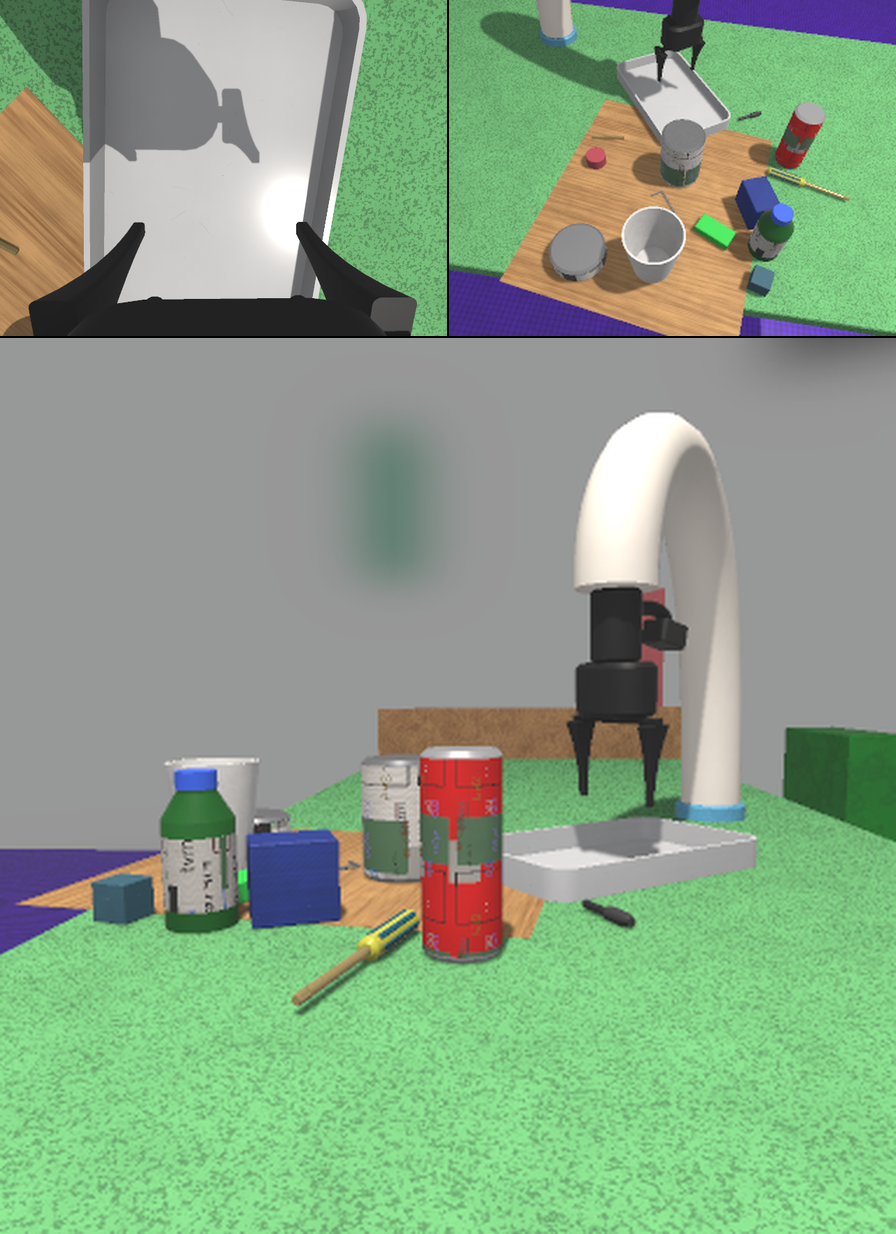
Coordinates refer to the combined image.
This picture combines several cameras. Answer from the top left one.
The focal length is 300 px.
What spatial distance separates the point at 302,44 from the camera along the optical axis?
0.194 meters

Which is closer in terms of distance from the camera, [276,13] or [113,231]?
[276,13]

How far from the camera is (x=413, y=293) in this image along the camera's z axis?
0.775 ft

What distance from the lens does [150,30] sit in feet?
0.629

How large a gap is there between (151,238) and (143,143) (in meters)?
0.070

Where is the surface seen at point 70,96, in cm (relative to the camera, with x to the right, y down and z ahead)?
(-10.3, -4.8, 20.4)

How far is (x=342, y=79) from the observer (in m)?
0.187

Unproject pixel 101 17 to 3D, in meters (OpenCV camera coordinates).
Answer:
(-0.074, -0.091, 0.183)

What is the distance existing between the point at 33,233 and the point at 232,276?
15.1 cm

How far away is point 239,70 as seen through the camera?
0.647 feet

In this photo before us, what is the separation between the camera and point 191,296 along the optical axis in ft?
0.763

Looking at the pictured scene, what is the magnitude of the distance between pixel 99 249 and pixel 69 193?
0.046 metres

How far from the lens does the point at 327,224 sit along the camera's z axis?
0.194 metres

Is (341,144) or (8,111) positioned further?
(8,111)

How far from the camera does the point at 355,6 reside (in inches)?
6.61

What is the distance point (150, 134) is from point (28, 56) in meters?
0.093
